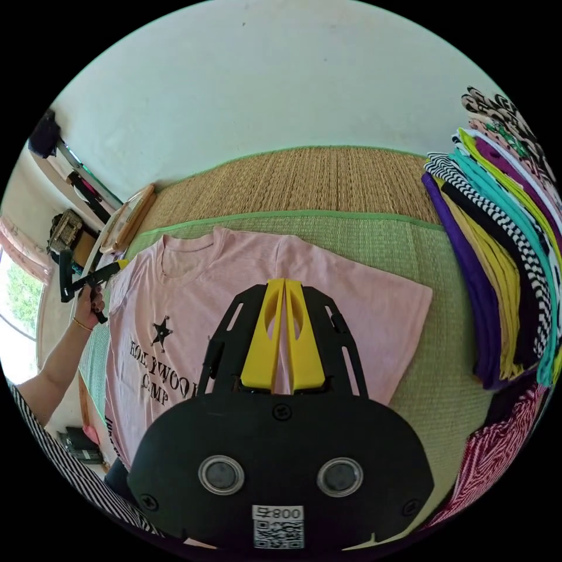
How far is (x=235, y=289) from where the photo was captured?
11.34 inches

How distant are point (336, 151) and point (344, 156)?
40 millimetres

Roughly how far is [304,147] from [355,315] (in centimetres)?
50.7

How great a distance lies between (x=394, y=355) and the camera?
0.181m

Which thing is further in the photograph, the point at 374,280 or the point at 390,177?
the point at 390,177

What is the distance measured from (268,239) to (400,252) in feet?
0.781

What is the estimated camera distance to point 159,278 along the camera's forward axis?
37.1cm

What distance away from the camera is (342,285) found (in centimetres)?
23.8

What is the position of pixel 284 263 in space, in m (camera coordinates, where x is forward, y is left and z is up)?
(0.278, -0.002, 0.038)

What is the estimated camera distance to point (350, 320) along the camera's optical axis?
0.218 meters

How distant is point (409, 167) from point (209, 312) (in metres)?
0.601

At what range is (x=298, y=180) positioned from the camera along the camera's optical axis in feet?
1.150

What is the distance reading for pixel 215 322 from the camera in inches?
10.92

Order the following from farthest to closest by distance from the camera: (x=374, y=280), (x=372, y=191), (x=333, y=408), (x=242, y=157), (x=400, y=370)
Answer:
(x=242, y=157), (x=372, y=191), (x=374, y=280), (x=400, y=370), (x=333, y=408)

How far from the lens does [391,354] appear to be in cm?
18.3

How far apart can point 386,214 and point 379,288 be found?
15.1 cm

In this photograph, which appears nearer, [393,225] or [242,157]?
[393,225]

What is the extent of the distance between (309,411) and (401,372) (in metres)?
0.211

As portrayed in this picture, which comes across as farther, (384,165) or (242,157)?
(242,157)

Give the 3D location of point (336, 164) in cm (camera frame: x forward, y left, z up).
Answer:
(34.2, -13.9, 31.3)

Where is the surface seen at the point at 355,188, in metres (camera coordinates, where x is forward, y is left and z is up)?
(0.300, -0.158, 0.210)

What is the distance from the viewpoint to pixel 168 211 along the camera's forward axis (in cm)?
50.8

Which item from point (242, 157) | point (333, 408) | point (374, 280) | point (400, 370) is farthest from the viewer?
point (242, 157)
